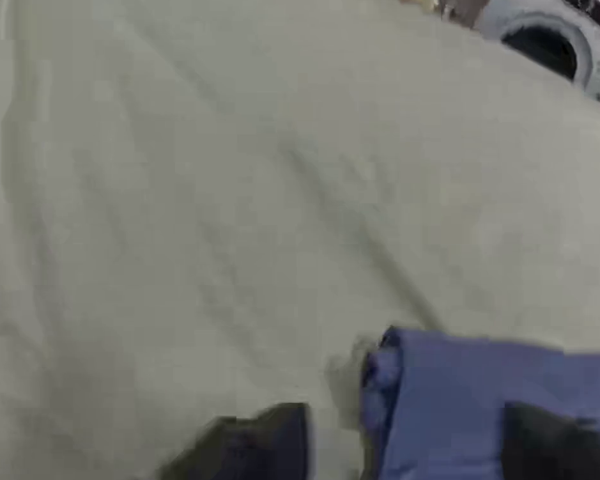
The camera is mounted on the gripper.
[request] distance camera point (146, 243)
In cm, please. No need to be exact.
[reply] 18 centimeters
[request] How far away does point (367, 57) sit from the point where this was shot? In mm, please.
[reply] 364 millimeters
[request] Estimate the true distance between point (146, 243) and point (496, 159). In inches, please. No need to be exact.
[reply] 12 inches
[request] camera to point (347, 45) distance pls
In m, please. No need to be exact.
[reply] 0.37 meters
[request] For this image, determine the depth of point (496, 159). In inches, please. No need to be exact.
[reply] 12 inches
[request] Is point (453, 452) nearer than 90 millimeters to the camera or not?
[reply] nope
